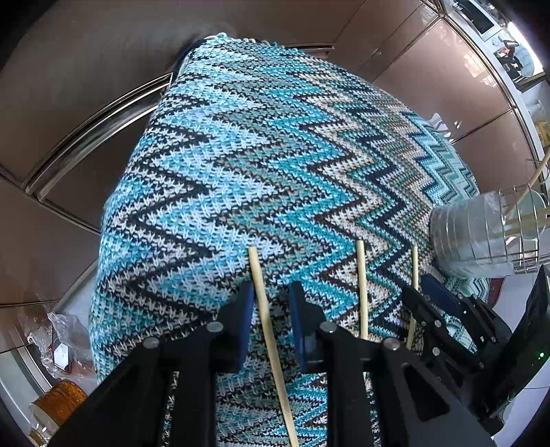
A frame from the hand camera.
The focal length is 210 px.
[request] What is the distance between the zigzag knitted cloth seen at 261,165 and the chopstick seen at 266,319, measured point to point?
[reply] 9.9 cm.
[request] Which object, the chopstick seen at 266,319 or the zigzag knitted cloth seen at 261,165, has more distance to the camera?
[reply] The zigzag knitted cloth.
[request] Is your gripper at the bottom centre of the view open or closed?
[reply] It is open, with a gap between its black fingers.
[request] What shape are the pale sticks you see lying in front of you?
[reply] They are long, thin and straight.
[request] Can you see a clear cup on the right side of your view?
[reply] Yes, there is one.
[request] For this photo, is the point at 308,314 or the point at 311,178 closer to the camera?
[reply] The point at 308,314.
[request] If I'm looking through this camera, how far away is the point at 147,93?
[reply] 16.7 cm.
